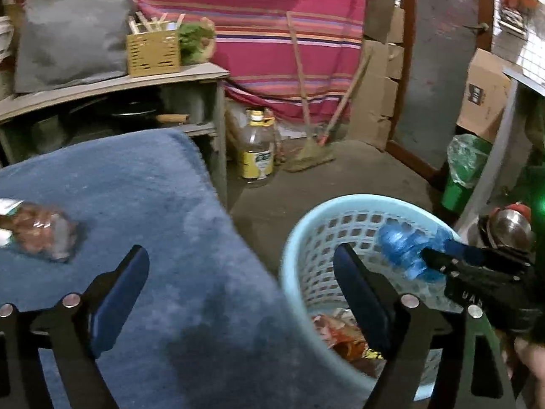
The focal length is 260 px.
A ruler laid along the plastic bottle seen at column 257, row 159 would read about 0.34m.
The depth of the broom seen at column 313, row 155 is 1.36m.
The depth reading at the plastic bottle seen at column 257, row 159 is 1.11m.
